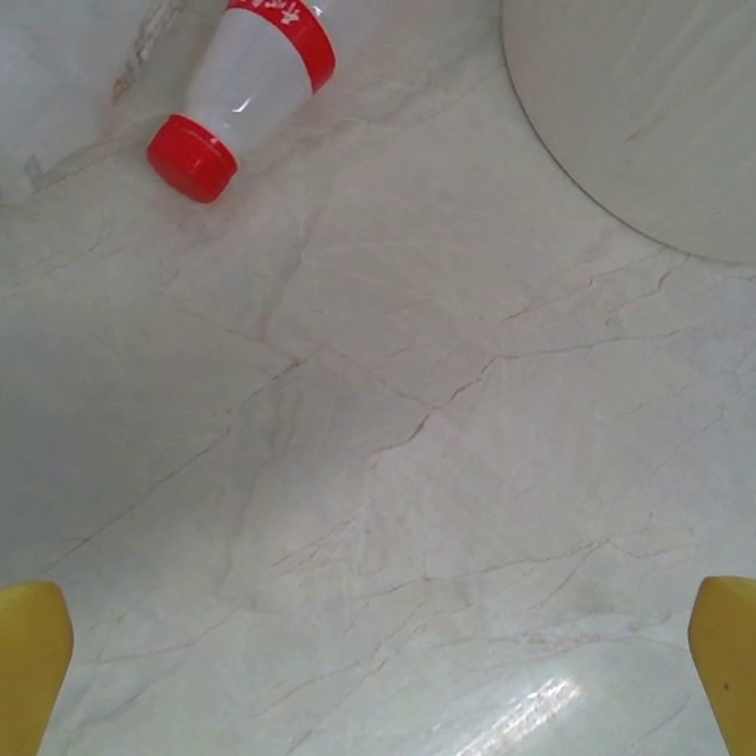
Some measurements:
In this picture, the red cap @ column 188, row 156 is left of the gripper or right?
Left!
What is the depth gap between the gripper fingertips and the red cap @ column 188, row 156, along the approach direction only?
6.4 in.
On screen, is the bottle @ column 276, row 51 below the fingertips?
No.
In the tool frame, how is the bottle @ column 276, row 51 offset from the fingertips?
1.4 in to the left, 3.2 in up and 7.2 in forward.
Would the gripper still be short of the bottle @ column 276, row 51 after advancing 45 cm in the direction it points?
No.
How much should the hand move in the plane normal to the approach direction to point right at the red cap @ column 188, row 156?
2.6 in to the left and 1.9 in up.
